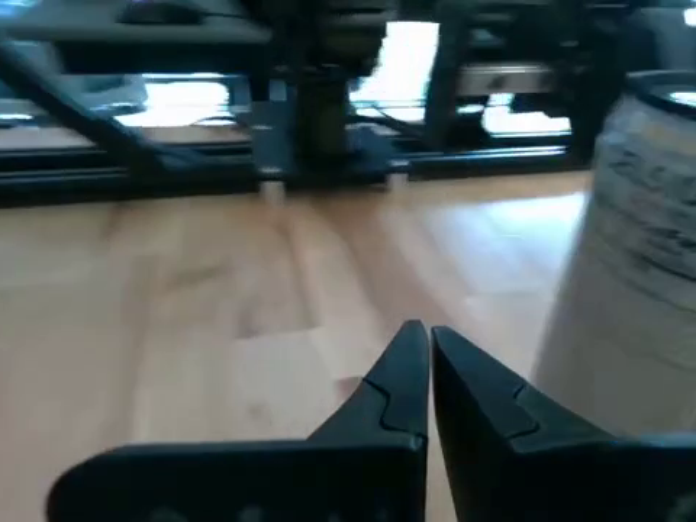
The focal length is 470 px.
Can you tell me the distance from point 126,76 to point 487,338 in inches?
26.71

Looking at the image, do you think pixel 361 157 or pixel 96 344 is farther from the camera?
pixel 361 157

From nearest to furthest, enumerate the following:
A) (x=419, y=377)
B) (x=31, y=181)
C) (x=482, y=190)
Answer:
(x=419, y=377)
(x=31, y=181)
(x=482, y=190)

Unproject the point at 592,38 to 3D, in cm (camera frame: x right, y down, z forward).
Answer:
(8.5, -7.8, 15.6)

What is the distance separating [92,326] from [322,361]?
4.98 inches

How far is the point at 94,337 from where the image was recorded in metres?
0.259

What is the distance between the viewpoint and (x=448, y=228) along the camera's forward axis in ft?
1.198

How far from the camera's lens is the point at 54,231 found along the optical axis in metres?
0.351

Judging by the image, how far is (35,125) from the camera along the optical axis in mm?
493

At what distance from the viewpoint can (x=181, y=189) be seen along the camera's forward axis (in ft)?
1.305

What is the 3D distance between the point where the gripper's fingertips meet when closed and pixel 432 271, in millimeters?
212

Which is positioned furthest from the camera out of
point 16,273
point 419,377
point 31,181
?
point 31,181

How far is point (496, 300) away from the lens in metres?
0.288

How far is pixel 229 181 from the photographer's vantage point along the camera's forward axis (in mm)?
404

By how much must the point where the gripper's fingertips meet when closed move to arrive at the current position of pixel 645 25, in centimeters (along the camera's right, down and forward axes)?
(7.7, -9.8, 3.9)

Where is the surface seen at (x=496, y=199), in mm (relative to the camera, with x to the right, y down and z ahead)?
(135, -56, 414)

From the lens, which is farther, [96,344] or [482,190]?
[482,190]

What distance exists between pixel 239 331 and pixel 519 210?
0.259 metres

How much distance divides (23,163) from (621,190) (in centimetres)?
44.1

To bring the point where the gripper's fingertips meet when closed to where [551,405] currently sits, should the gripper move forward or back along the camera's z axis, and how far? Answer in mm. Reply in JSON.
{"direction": "back", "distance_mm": 43}

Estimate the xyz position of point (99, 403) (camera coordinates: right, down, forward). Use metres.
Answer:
(-0.111, 0.064, 0.222)

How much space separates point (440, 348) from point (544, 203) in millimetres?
365

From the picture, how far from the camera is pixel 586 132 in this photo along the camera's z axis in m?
0.171

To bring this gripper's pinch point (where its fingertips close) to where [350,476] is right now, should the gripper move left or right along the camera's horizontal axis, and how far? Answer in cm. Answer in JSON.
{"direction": "left", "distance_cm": 2.1}

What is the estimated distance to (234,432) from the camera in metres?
0.208

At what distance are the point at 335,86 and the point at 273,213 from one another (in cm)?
11.3

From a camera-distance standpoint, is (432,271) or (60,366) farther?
(432,271)
